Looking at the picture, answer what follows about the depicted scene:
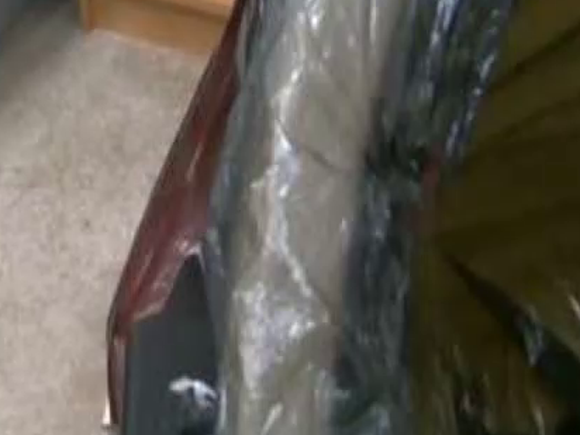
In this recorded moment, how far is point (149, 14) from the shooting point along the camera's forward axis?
3.030 feet

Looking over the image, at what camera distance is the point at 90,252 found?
0.672 m

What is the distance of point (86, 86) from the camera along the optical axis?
859mm

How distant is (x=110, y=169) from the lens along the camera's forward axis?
29.86 inches

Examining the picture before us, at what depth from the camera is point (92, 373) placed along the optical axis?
0.575 metres

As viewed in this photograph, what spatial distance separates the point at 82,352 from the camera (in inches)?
23.25
